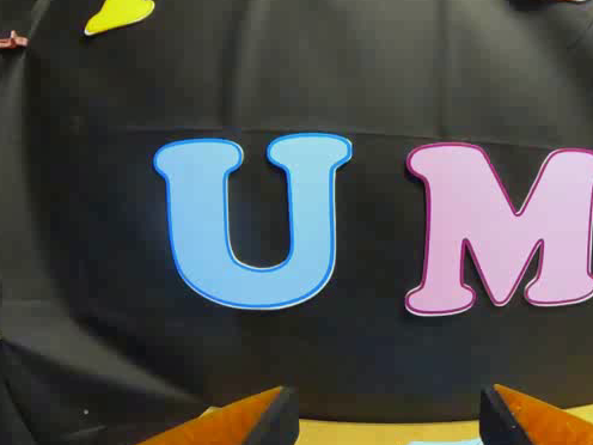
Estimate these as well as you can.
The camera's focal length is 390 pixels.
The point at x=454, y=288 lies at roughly 56 centimetres from the camera.
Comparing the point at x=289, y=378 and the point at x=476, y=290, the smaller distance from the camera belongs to the point at x=476, y=290.
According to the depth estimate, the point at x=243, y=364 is 69 centimetres from the camera.
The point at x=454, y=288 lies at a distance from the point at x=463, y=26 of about 52 centimetres.
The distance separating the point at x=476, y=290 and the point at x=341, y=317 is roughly 23 centimetres.
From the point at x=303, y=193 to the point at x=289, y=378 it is 40 centimetres.
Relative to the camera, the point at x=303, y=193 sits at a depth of 60 centimetres.
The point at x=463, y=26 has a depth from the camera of 55 centimetres.
